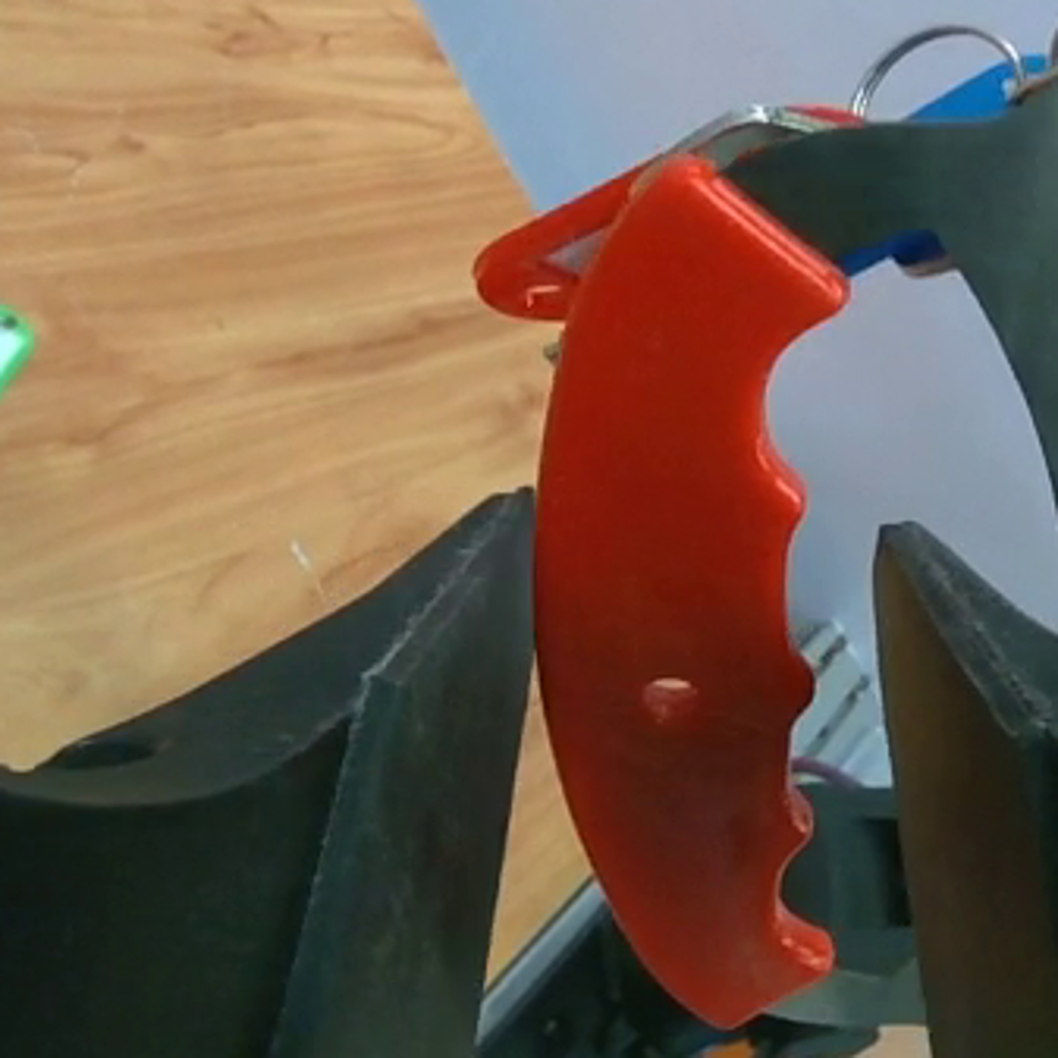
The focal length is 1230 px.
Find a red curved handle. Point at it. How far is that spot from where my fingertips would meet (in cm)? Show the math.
Where the fingertips would meet: pixel (700, 543), depth ≈ 14.9 cm
Red curved handle: pixel (676, 685), depth ≈ 11.8 cm
Forward = object depth - fingertip depth = 11.8 - 14.9 = -3.1 cm
Right of the fingertips ≈ -0.2 cm
Down from the fingertips ≈ 1.0 cm
Straight-line distance = sqrt(forward^2 + right^2 + down^2) = sqrt((-3.1)^2 + (-0.2)^2 + 1.0^2) = 3.3 cm
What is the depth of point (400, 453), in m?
0.562
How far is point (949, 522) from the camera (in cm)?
74.6
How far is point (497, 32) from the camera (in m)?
0.801
